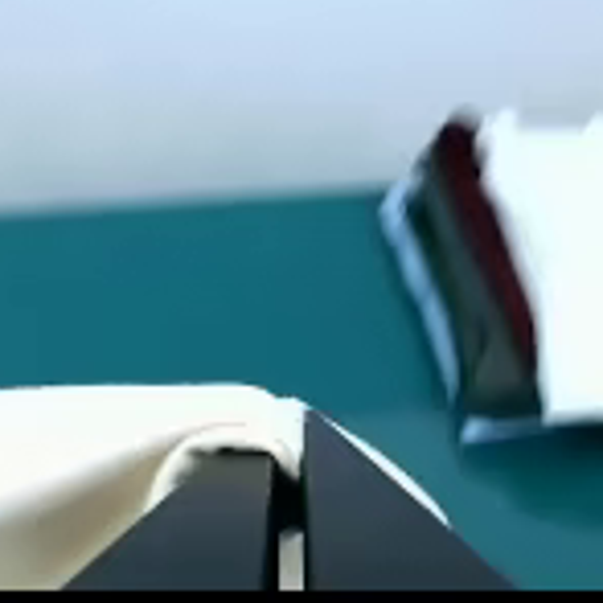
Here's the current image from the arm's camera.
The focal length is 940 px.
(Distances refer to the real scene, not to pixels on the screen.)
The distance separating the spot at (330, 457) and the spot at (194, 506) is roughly 3 centimetres.
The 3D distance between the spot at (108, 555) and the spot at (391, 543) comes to 3 centimetres.
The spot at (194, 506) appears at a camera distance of 13 centimetres.
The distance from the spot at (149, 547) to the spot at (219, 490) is 2 centimetres.
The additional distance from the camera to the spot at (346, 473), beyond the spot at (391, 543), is 2 centimetres.
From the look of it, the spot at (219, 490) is 13 centimetres from the camera.
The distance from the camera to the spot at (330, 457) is 14 centimetres.
